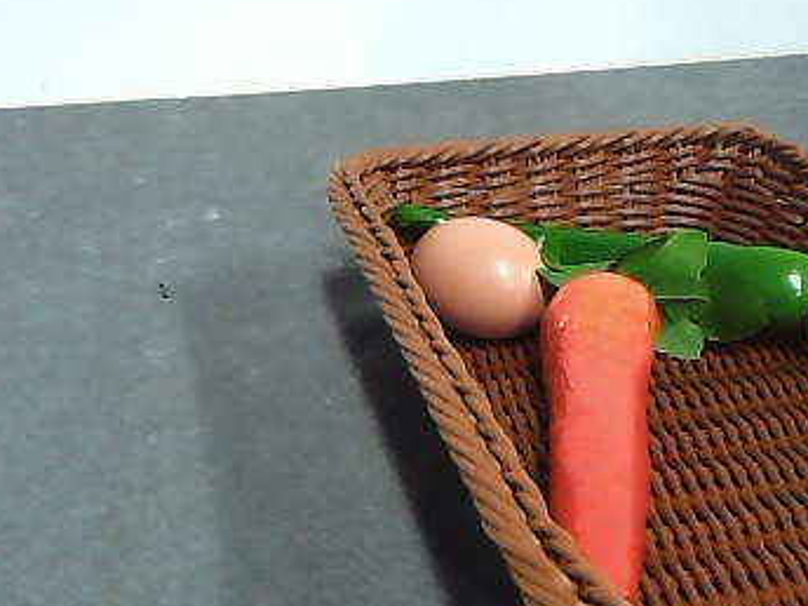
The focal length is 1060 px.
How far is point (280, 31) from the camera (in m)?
0.709
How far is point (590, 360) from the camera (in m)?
0.334
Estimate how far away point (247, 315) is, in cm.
46.0
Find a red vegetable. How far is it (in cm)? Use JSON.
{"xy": [604, 313], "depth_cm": 34.8}
